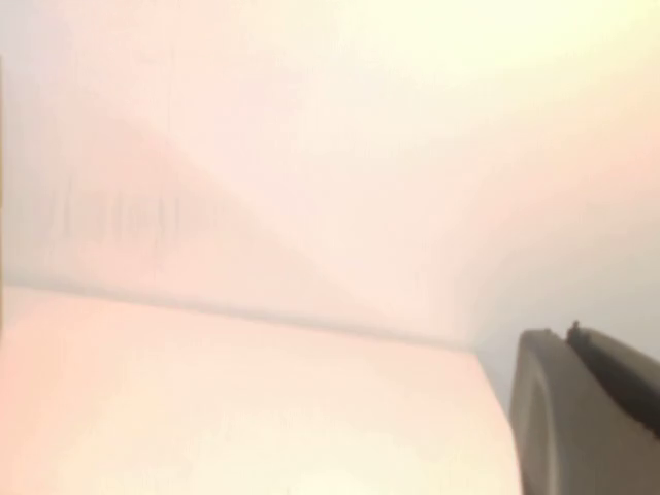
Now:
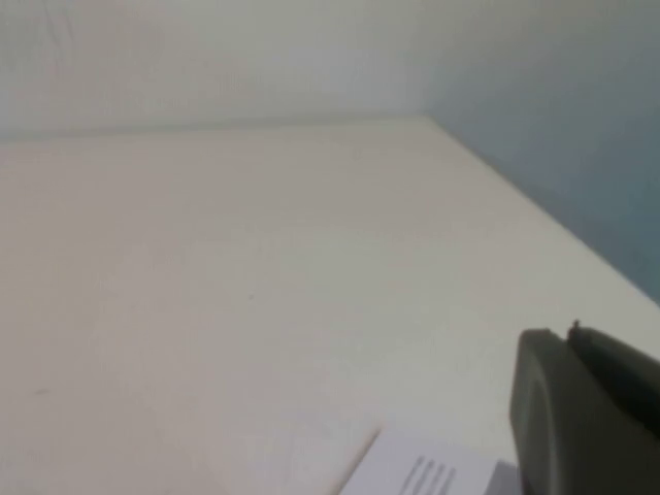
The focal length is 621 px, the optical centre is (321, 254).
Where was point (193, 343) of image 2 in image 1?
out of view
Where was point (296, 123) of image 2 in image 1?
[358, 342]
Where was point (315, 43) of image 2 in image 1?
[394, 284]
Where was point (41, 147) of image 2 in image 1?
[125, 320]
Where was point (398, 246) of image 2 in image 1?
out of view
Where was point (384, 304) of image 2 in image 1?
out of view
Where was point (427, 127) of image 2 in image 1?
[479, 383]
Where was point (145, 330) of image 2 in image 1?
out of view
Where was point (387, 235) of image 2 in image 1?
out of view
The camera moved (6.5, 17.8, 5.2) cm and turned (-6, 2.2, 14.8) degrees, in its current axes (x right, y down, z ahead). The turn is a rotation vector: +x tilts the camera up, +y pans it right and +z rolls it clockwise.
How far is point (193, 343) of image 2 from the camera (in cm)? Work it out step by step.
Match in image 1: out of view, so can't triangulate
Depth by eye ≈ 39.0 cm
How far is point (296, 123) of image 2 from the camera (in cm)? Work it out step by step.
Match in image 1: (358, 342)
Lens distortion: small
Corrected for the turn = (358, 342) rotated by (6, -2.2, -14.8) degrees = (347, 268)
Disparity in y = 268 − 123 = 145 px
Pixels from centre = 268 − 254 = 14 px
Depth = (focal length × move down − pixels from centre × move ahead) / disparity = (621 × 17.8 − 14 × 5.2) / 145 = (11053.8 − 72.8) / 145 = 10981 / 145 = 75.7 cm
